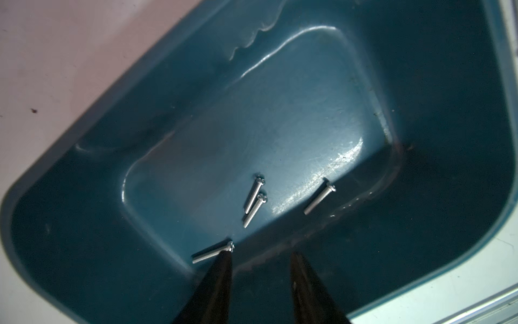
How far forward until the jaws are level with the thin silver screw at (330,188)? I need it in centimeters. about 6.4 centimetres
Left or right: where is the thin silver screw at (330,188) relative to the jaws? right
